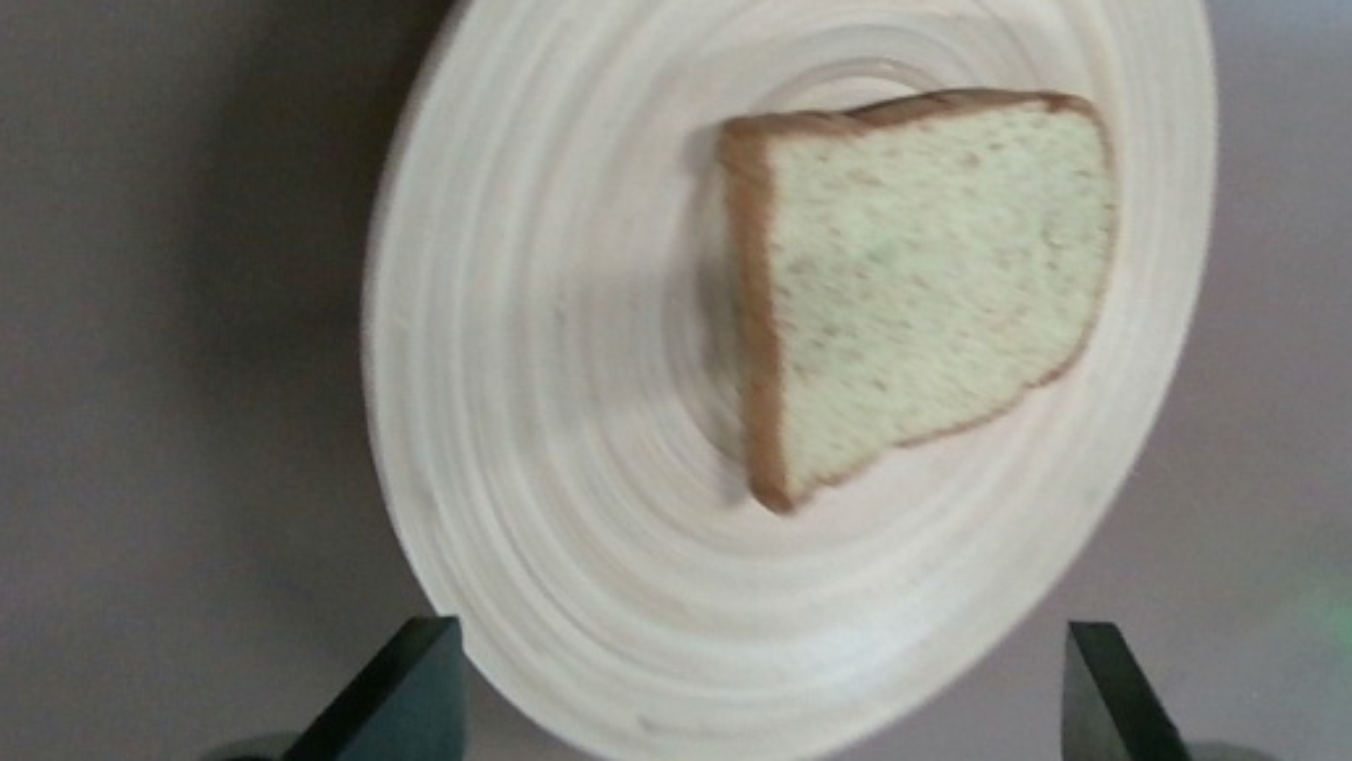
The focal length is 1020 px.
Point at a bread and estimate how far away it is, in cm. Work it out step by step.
Location: (920, 240)
Edges: (910, 98), (941, 435)
Apparent size = sqrt((941 - 910)**2 + (435 - 98)**2) = 338 px
Actual size ~ 11.3 cm
Depth = focal length * actual size / apparent size = 1020 * 11.3 / 338 = 34.1 cm
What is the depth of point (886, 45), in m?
0.305
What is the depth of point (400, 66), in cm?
23.3
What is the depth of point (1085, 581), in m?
0.491
